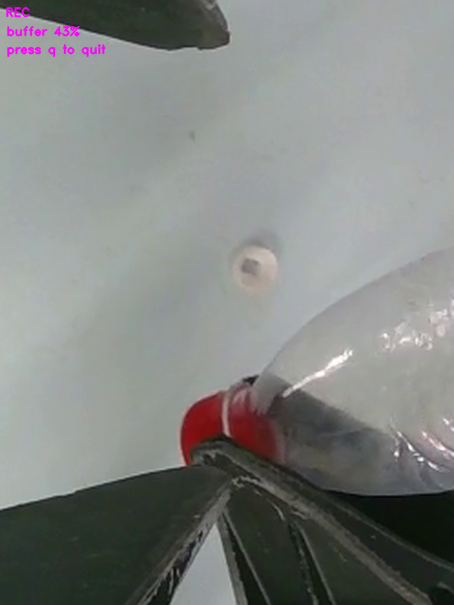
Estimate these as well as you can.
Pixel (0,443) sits 17.3 inches from the camera.
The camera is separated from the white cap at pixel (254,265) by 19.4 inches.
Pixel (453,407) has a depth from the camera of 6.7 inches.
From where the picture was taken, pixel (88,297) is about 17.3 inches away.
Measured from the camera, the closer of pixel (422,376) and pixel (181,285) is pixel (422,376).
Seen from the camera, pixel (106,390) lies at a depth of 18.3 inches.
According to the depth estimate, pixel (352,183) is 20.5 inches from the camera.
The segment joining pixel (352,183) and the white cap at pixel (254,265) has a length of 4.0 inches.
